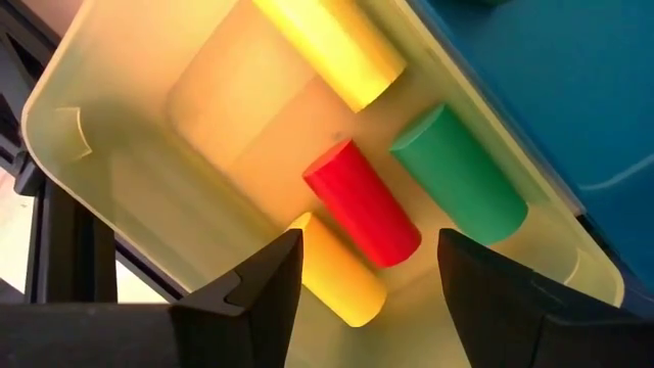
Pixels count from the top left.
[request] Camera distance of the surface at 617,169? Measure in cm. No need to be exact. Tell me briefly.
[reply] Seen from the camera, the surface at 617,169 lies at a depth of 15cm.
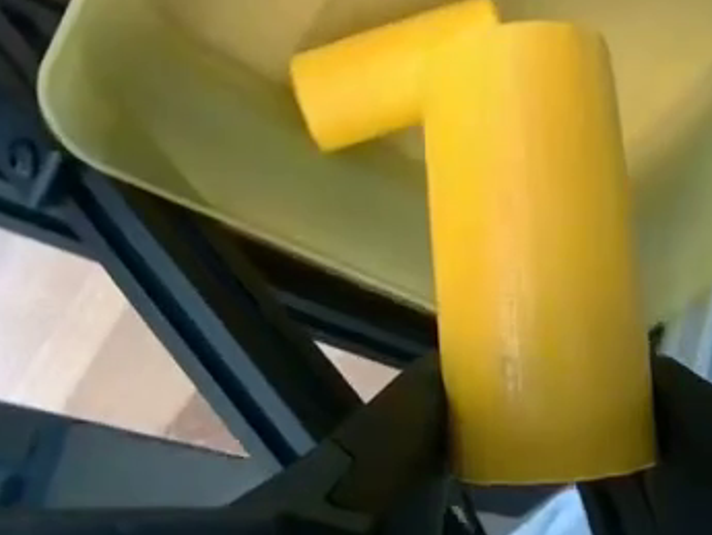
[request] Camera distance of the surface at 684,502? Measure in cm. No need to be exact. Tell me briefly.
[reply] Seen from the camera, the surface at 684,502 lies at a depth of 8cm.
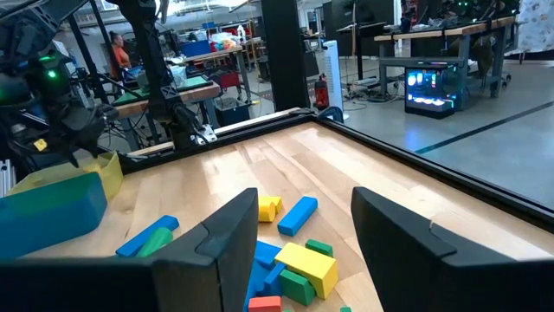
[request] Camera distance of the surface at 537,151? Measure in cm. No need to be exact. Tell me briefly.
[reply] Seen from the camera, the surface at 537,151 lies at a depth of 215cm.
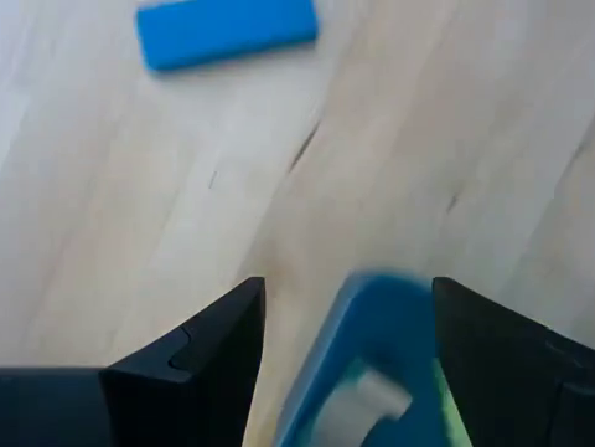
[request] Camera distance of the surface at 373,55? Measure in cm. No need to be exact. Tell me briefly.
[reply] Seen from the camera, the surface at 373,55 lies at a depth of 22cm.
